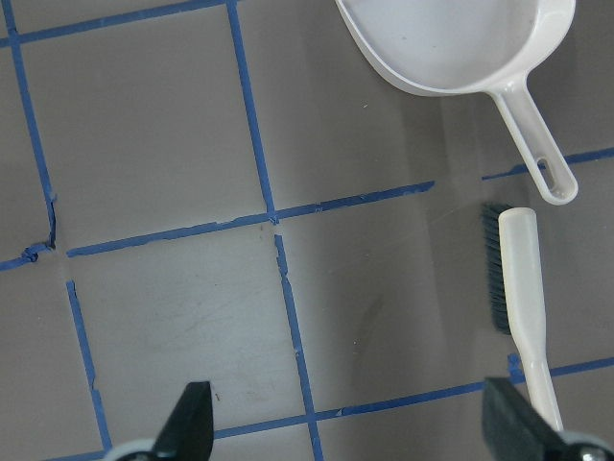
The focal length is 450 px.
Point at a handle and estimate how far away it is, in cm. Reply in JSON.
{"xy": [535, 144], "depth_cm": 42.2}
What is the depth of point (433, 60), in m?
0.470
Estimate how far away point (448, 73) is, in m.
0.471
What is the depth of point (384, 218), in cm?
49.5
